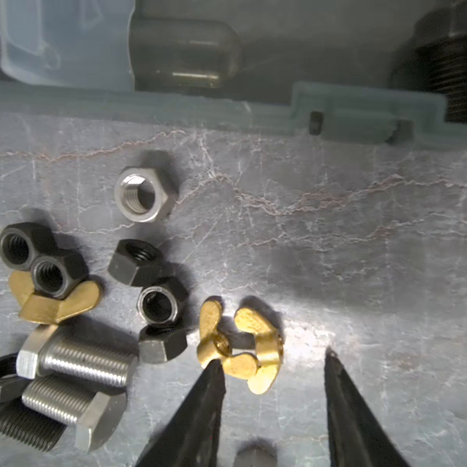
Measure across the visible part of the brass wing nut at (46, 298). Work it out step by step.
True span ≈ 4.3 cm
Opposite edges: (13, 294), (95, 306)
Span in pixels = √((95 - 13)² + (306 - 294)²) = 83 px
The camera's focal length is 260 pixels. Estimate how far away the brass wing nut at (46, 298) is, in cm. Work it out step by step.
Distance = focal length × true span / span in pixels = 260 × 4.3 / 83 = 13.5 cm
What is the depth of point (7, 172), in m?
0.137
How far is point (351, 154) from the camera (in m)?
0.119
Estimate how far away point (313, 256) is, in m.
0.128
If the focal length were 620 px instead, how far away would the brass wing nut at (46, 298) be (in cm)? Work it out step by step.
Distance = focal length × true span / span in pixels = 620 × 4.3 / 83 = 32.1 cm
